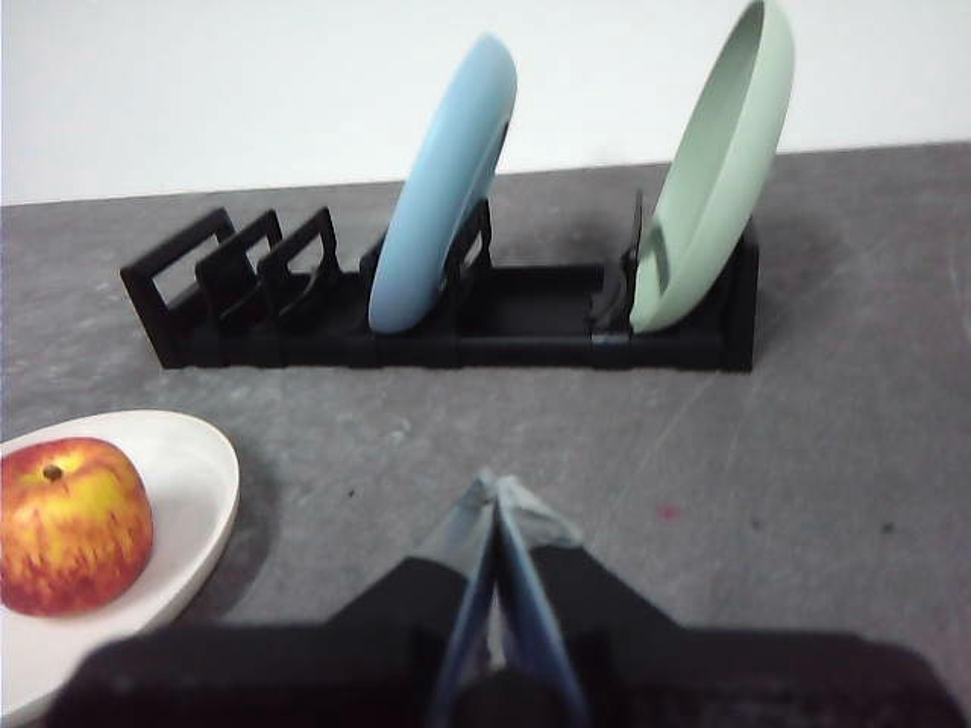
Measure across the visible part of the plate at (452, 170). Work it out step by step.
Real span ~ 17.8 cm
Edge pixels: (382, 332), (506, 49)
Span in the image = sqrt((506 - 382)**2 + (332 - 49)**2) = 309 px
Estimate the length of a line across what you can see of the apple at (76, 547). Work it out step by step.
Real span ~ 7.5 cm
Edge pixels: (76, 437), (76, 611)
Span in the image = 611 - 437 = 174 px
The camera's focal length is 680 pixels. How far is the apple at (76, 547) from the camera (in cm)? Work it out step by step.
Depth = focal length * real span / span in the image = 680 * 7.5 / 174 = 29.3 cm
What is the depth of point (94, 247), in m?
0.73
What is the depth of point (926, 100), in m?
0.65
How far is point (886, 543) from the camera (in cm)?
28.5
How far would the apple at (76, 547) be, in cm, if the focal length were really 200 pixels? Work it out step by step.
Depth = focal length * real span / span in the image = 200 * 7.5 / 174 = 8.6 cm
